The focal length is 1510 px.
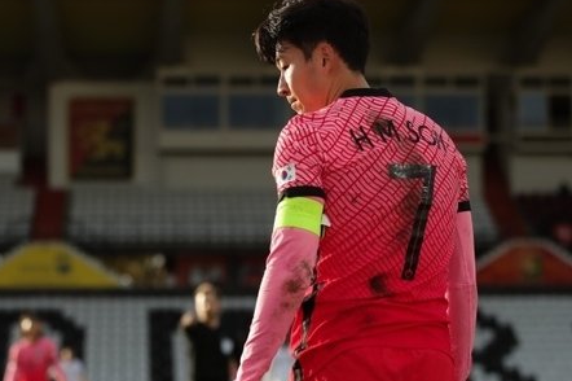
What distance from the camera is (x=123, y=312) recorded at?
34673 millimetres

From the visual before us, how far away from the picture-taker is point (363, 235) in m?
4.21

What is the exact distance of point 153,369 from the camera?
32.4 m

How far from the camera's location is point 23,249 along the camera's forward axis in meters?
37.7

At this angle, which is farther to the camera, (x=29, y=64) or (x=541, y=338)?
(x=29, y=64)

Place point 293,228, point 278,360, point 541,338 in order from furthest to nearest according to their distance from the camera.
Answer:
1. point 541,338
2. point 278,360
3. point 293,228

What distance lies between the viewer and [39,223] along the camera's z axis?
39.7 meters

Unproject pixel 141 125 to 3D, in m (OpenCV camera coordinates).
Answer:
(-4.06, -1.84, 42.40)

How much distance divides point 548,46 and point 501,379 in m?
12.7

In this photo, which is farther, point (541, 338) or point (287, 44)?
point (541, 338)

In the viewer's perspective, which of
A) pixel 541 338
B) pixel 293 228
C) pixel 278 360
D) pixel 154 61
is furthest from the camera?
pixel 154 61

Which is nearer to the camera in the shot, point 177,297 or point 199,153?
point 177,297

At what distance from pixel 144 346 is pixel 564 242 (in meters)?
13.2

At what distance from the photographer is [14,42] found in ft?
132

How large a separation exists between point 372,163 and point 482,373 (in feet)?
94.9

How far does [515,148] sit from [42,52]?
1345 centimetres

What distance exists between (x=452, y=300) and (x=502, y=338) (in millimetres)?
29664

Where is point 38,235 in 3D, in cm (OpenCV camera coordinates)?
(-643, 116, 3900)

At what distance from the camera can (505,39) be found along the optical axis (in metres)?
41.4

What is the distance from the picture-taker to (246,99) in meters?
41.5

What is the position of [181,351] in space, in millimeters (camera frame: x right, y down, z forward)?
(-2305, 3566, 33326)

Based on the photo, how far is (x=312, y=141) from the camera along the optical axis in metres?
4.19

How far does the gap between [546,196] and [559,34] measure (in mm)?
4470
